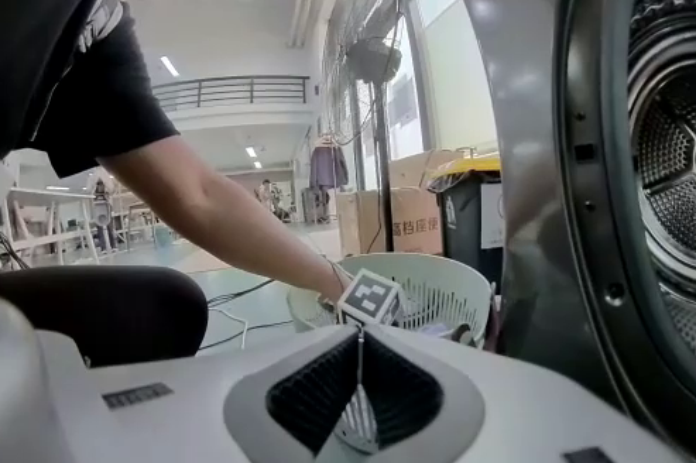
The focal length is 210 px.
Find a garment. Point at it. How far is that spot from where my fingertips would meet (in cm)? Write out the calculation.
Where the fingertips would meet: at (346, 318), depth ≈ 10.7 cm
Garment: at (329, 171), depth ≈ 334.8 cm
Forward = object depth - fingertip depth = 334.8 - 10.7 = 324.1 cm
Right of the fingertips ≈ -47.6 cm
Down from the fingertips ≈ -81.6 cm
Straight-line distance = √(forward² + right² + down²) = √(324.1² + (-47.6)² + (-81.6)²) = 337.6 cm
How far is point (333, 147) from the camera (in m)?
3.321
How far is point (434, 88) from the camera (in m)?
1.603
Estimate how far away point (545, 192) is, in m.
0.156
